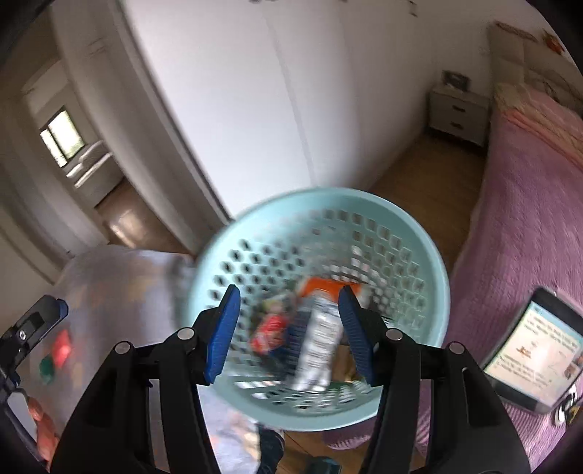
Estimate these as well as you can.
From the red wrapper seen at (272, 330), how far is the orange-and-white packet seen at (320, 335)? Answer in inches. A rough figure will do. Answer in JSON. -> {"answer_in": 3}
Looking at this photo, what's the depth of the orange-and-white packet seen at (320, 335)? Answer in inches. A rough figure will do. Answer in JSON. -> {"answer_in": 11}
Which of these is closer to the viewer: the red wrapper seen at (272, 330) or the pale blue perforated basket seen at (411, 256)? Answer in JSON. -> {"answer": "pale blue perforated basket"}
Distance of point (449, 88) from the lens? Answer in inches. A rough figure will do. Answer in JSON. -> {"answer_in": 47}
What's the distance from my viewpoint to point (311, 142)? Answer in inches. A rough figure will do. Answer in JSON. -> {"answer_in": 29}
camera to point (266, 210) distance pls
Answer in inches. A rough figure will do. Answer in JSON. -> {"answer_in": 12}
